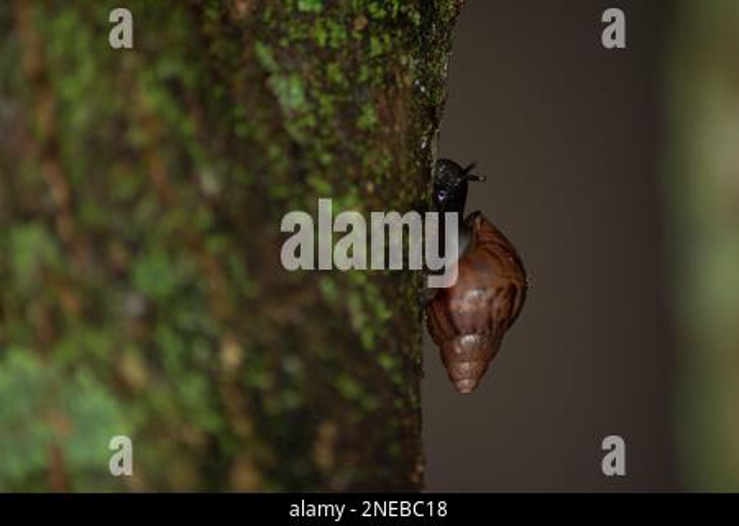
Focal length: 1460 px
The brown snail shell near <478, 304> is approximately 3.1 centimetres in width.
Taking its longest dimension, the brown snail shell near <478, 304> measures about 6.0 centimetres.
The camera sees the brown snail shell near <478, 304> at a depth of 52.3 centimetres.
